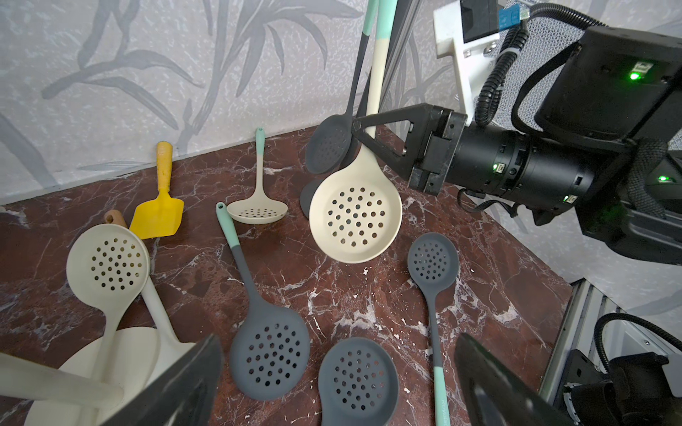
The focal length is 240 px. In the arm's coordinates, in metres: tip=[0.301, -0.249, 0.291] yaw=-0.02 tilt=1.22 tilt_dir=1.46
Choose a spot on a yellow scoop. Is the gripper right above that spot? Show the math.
Yellow scoop: pixel (157, 218)
Spot straight below the gripper: (284, 412)
Offset right in the picture ≈ -0.241 m
Offset up in the picture ≈ 0.227 m
Picture right, in the arm's axes = (cos(yaw), sin(yaw)) = (cos(-0.02), sin(-0.02)) = (1.000, -0.020)
Picture up, in the arm's axes = (-sin(yaw), cos(yaw)) = (0.020, 1.000)
Move = offset right × picture right + offset up × picture up = -0.241 × (1.000, -0.020) + 0.227 × (0.020, 1.000) = (-0.236, 0.232) m
Goal = tip + move = (0.301, -0.249) + (-0.236, 0.232) = (0.065, -0.017) m
Distance to move = √((-0.236)² + 0.232²) = 0.331 m
Lined up (within 0.02 m)? 0.331 ≥ 0.02, so no
